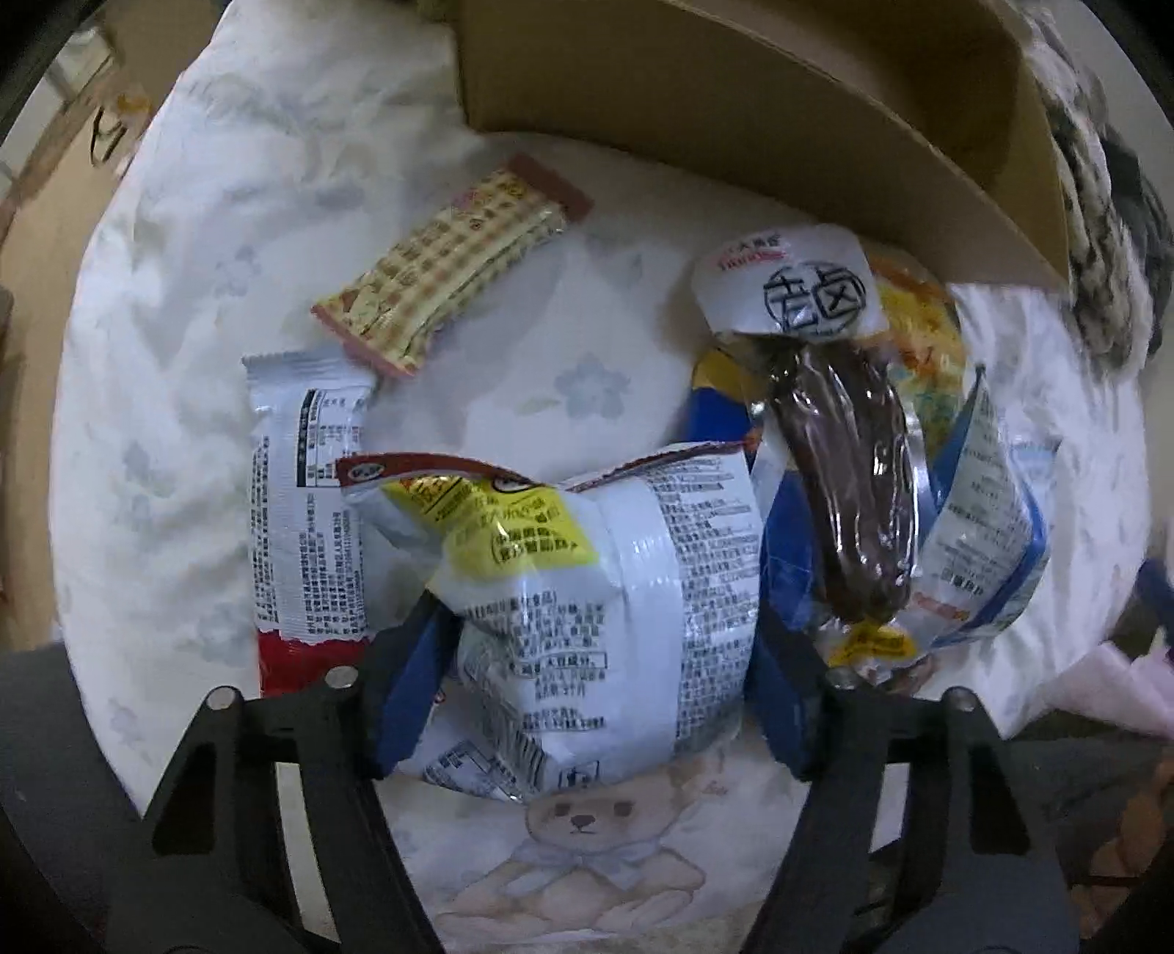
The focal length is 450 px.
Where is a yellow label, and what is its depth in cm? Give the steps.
Position in the image: (495, 531)
Edges: (484, 579), (494, 486)
Size in the image = sqrt((494 - 484)**2 + (579 - 486)**2) = 94 px
True size ~ 1.6 cm
Distance from the camera = focal length * true size / size in the image = 450 * 1.6 / 94 = 7.7 cm
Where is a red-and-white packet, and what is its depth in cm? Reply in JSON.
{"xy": [307, 398], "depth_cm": 10.3}
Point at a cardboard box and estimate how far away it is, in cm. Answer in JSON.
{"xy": [899, 170], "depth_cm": 10.1}
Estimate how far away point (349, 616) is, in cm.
10.2
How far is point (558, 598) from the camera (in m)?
0.07
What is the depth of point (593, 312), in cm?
13.9
